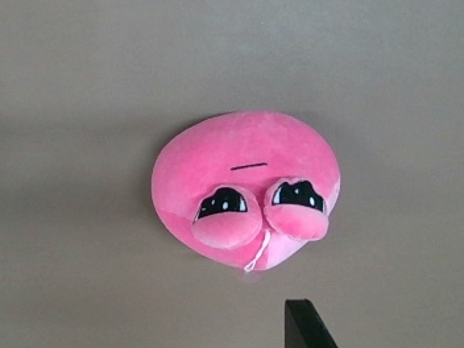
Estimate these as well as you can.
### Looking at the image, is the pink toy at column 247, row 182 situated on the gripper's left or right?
right

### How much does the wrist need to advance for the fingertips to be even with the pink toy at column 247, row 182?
The pink toy at column 247, row 182: 295 mm.

